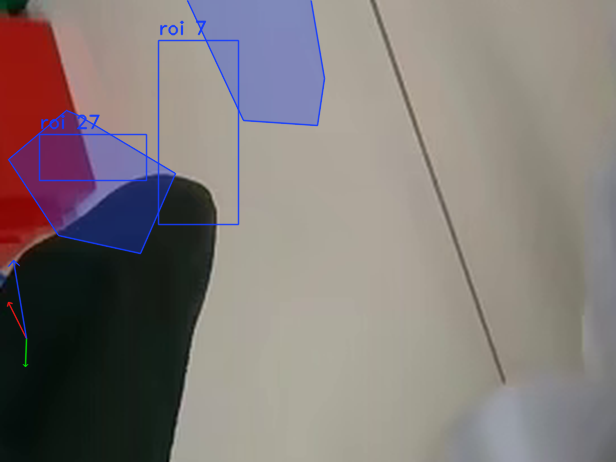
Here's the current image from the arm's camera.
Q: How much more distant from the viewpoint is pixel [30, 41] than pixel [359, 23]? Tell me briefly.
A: Approximately 16.1 cm.
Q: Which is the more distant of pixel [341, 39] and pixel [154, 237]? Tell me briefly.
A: I'd go with pixel [341, 39].
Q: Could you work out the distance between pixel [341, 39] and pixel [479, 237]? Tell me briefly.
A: It comes to 9.4 cm.
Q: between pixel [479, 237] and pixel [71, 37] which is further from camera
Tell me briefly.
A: Pixel [71, 37].
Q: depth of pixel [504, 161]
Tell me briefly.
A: 28.6 cm from the camera.
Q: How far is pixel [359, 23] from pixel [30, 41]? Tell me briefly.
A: Close to 23.1 cm.
